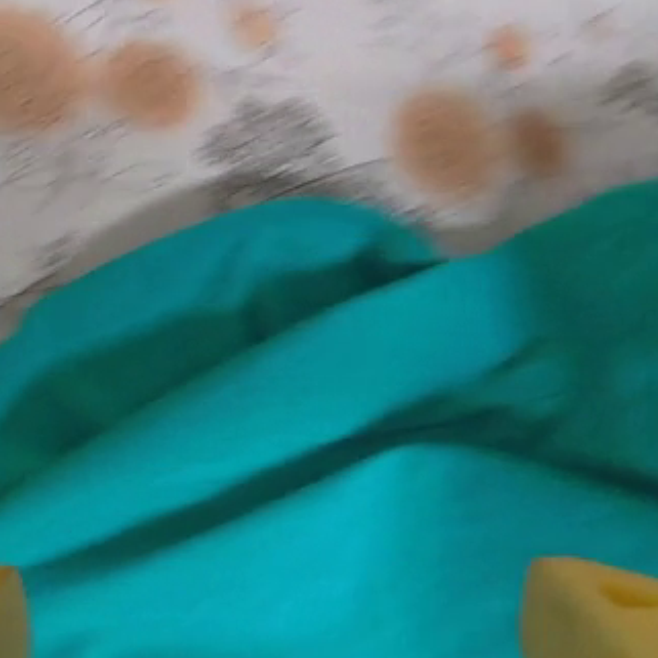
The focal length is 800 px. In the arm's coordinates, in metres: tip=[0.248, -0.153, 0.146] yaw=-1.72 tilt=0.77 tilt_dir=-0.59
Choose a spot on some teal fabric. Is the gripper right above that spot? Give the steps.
Teal fabric: pixel (199, 527)
Spot straight below the gripper: (102, 543)
Error right in the image ≈ 0.025 m
Error up in the image ≈ 0.004 m
Image right, in the arm's axes = (cos(yaw), sin(yaw)) = (cos(-1.72), sin(-1.72)) = (-0.149, -0.989)
Image up, in the arm's axes = (-sin(yaw), cos(yaw)) = (0.989, -0.149)
Move = error right × image right + error up × image up = 0.025 × (-0.149, -0.989) + 0.004 × (0.989, -0.149) = (0.000, -0.025) m
Goal = tip + move = (0.248, -0.153) + (0.000, -0.025) = (0.248, -0.178) m
Length of the move = √(0.000² + (-0.025)²) = 0.025 m
Lined up (within 0.02 m)? 0.025 ≥ 0.02, so no
